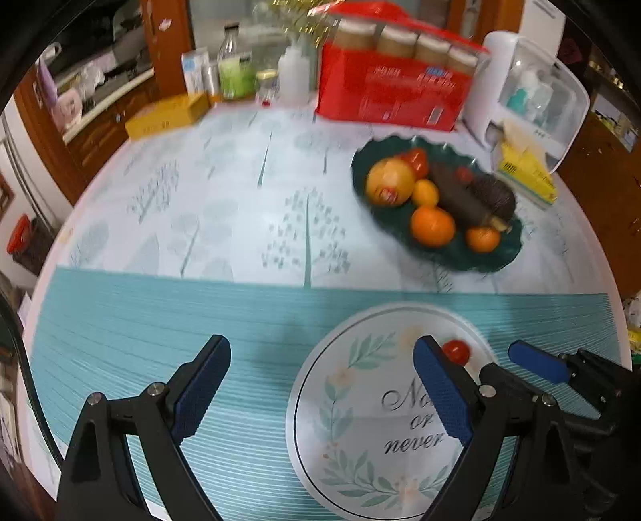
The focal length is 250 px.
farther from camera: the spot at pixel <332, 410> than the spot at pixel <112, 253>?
no
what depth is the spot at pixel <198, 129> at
Approximately 14.6in.
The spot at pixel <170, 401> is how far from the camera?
2.5in.
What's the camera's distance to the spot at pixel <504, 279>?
Somewhere near 9.0in.
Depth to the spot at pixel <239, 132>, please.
Estimated at 14.1in.
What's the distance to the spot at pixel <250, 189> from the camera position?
11.0in.
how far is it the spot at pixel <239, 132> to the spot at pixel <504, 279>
~17.7in
